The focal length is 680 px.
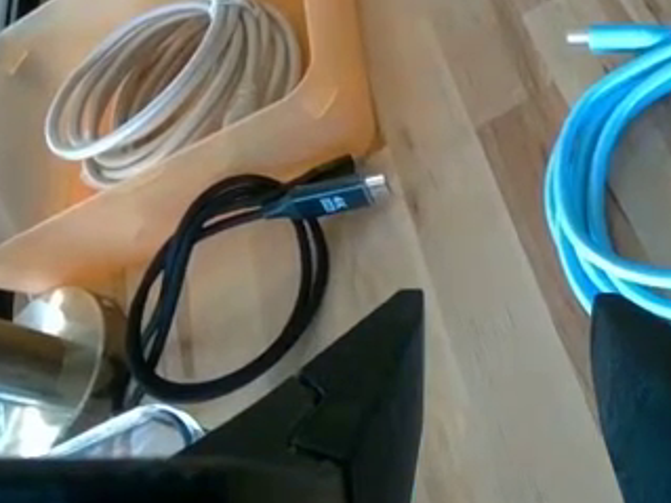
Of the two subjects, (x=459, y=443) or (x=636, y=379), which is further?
(x=459, y=443)

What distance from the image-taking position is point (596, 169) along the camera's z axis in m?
0.259

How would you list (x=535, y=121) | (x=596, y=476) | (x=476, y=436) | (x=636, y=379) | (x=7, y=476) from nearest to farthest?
(x=7, y=476)
(x=636, y=379)
(x=596, y=476)
(x=476, y=436)
(x=535, y=121)

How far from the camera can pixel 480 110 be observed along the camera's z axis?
12.73 inches

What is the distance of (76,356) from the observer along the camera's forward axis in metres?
0.395

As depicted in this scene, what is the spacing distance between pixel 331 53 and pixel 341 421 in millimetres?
284

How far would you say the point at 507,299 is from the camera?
0.277 meters

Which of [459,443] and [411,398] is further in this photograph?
[459,443]

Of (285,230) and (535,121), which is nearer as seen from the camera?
(535,121)

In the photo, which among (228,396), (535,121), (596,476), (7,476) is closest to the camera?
(7,476)

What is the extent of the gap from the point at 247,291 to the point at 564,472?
188 millimetres

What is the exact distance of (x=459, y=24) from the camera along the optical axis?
0.354 metres

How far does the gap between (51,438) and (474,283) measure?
233mm

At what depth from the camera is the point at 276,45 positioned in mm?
407

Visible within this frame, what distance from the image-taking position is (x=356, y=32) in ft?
1.263

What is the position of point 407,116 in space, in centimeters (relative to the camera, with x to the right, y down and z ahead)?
(3.7, -7.0, 34.9)

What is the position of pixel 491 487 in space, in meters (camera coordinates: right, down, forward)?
(0.058, 0.088, 0.253)

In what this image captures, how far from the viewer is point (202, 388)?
327 mm

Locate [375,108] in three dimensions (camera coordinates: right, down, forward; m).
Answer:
(0.022, -0.077, 0.365)

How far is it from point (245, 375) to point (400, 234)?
96 millimetres

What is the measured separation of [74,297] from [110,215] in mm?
70

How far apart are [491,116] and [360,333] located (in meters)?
0.250

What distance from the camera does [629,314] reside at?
9.1cm
